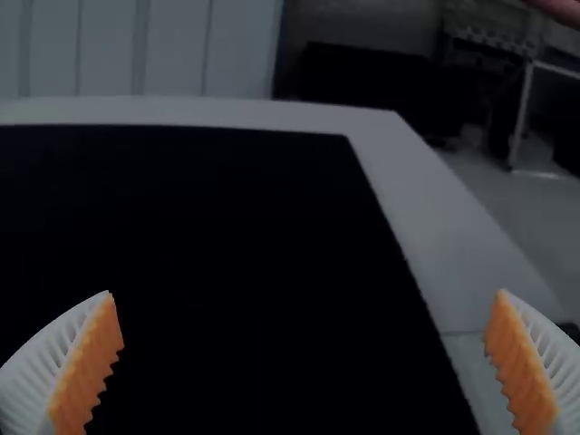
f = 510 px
Input: Is it pixel (438, 184) or pixel (98, 91) that's farther from the camera?
Output: Pixel (98, 91)
Input: need distance pixel (40, 38) to pixel (91, 68)
Answer in metres.
Output: 0.51 m
Input: From the camera, how far is pixel (435, 160) (metres)?
Output: 0.88 m
Input: distance from pixel (488, 31) to pixel (438, 184) (metres)?
Output: 3.41 m
Input: From the camera, how far is pixel (488, 31) (metres)?
Output: 3.51 m
